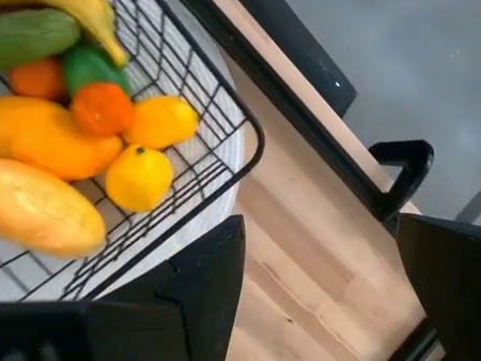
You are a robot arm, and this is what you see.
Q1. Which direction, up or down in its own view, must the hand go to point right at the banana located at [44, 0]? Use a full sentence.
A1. Seen from the hand camera, aiming at the banana located at [44, 0] calls for a shift up.

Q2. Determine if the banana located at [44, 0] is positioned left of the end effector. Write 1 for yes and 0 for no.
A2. 1

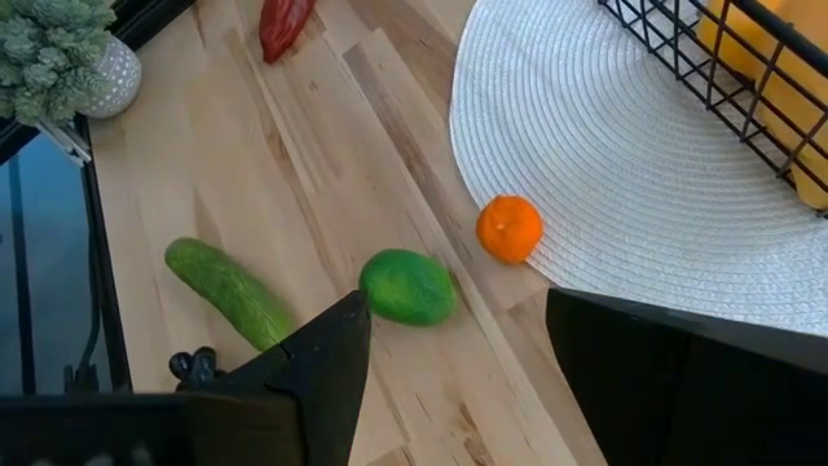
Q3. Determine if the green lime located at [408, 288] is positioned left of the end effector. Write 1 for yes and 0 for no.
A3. 1

